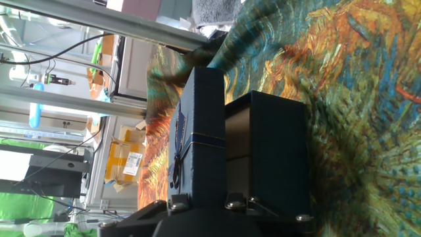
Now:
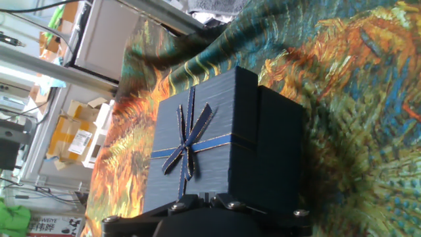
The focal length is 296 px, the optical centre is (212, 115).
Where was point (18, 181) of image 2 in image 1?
[84, 207]
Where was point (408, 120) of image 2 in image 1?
[403, 102]
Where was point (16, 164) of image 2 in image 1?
[81, 191]
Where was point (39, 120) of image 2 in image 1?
[95, 148]
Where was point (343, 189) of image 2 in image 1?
[349, 184]
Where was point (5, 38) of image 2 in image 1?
[58, 80]
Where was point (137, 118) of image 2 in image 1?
[167, 135]
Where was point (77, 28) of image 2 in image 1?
[116, 59]
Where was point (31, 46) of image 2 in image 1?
[80, 83]
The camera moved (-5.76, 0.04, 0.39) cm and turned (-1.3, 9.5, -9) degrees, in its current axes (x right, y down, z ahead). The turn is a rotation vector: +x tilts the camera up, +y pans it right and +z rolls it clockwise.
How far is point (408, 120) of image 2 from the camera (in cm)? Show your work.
In image 1: (403, 102)
Lens distortion: small
With the camera's turn undone = (403, 102) rotated by (1.3, -9.5, 9) degrees = (340, 121)
Parallax in x = 340 - 408 = -68 px
Pixels from centre = 340 - 212 = 128 px
Depth = (focal length × move right - pixels from centre × move ahead) / parallax = (296 × (-5.76) - 128 × 0.39) / (-68) = (-1704.96 - 49.92) / (-68) = -1754.88 / (-68) = 25.8 cm
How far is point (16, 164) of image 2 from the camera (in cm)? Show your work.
In image 1: (81, 191)
Lens distortion: small
With the camera's turn undone = (81, 191) rotated by (1.3, -9.5, 9) degrees = (7, 164)
Parallax in x = 7 - 16 = -9 px, too small to triangulate
Depth ≈ 185.0 cm
